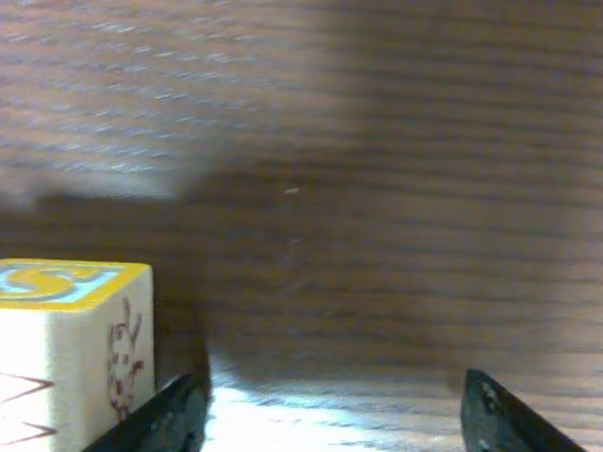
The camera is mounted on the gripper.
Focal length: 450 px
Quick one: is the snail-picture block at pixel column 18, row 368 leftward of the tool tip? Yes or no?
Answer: yes
